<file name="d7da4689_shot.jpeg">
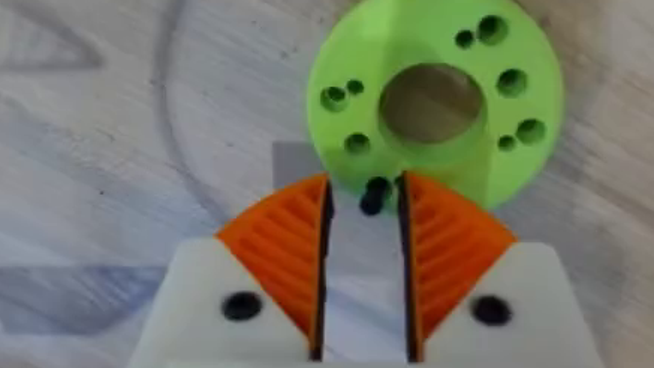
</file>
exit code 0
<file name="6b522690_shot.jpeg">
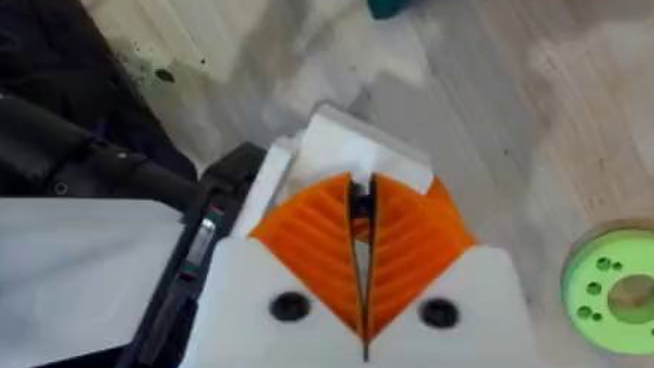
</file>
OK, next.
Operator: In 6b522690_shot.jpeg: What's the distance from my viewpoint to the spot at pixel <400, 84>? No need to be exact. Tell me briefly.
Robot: Its depth is about 37 centimetres.
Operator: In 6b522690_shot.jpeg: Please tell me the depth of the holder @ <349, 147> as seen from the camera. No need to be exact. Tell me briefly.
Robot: Somewhere near 22 centimetres.
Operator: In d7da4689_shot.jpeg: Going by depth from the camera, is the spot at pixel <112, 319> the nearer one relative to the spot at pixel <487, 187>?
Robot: no
